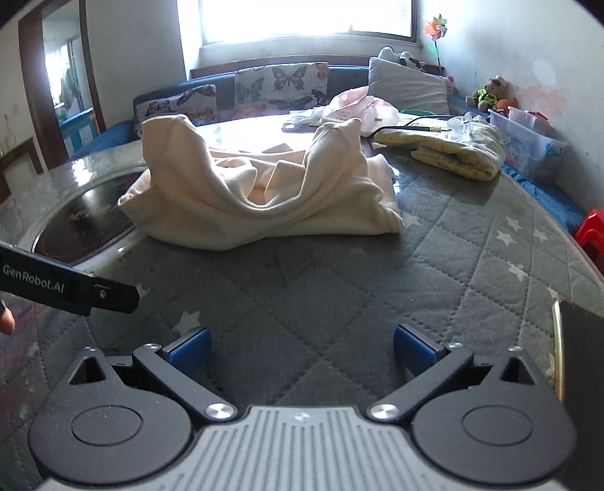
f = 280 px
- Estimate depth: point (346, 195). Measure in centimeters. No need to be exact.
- 22 cm
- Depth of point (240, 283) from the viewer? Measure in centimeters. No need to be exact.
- 20 cm
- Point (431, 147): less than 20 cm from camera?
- no
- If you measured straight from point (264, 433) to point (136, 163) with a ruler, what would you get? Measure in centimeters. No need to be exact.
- 52 cm
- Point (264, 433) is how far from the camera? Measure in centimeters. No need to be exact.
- 5 cm
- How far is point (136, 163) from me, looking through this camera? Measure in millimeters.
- 424 mm
